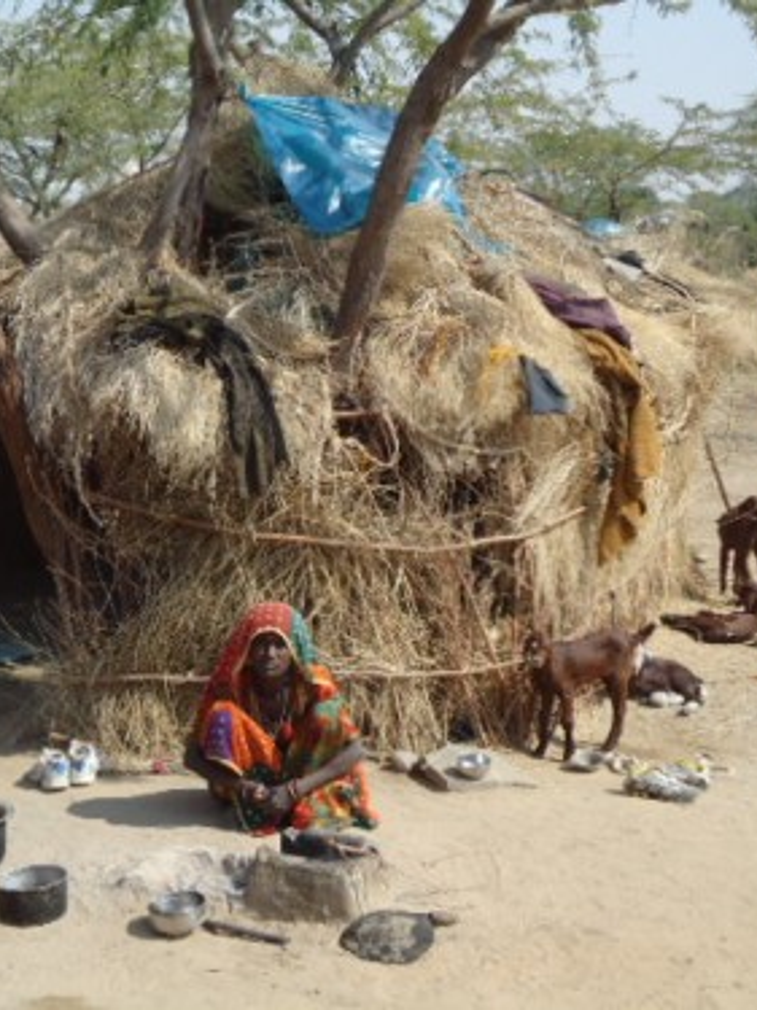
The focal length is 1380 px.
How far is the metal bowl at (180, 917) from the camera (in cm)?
415.6
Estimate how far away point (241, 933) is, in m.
4.152
